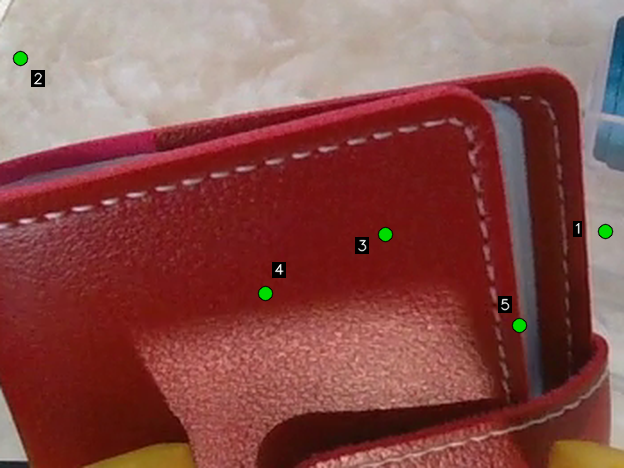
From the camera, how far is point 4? Around 8.5 cm.
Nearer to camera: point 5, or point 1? Point 5, by the look of it.
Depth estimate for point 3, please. About 8.1 cm.
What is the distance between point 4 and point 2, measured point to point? 45.0 cm or so.
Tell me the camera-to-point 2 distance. Somewhere near 47.5 cm.
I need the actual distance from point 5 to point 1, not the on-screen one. It's about 21.4 cm.
